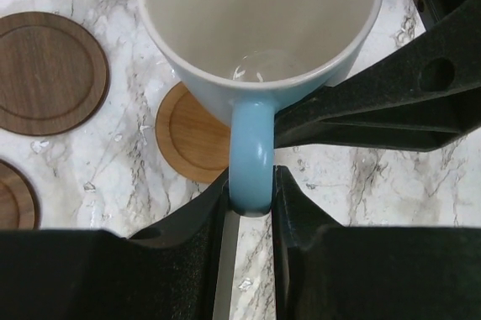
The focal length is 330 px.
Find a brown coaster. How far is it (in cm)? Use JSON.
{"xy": [53, 63], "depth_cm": 23.5}
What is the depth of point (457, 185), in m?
0.344
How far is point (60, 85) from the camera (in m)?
0.236
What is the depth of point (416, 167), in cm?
32.9
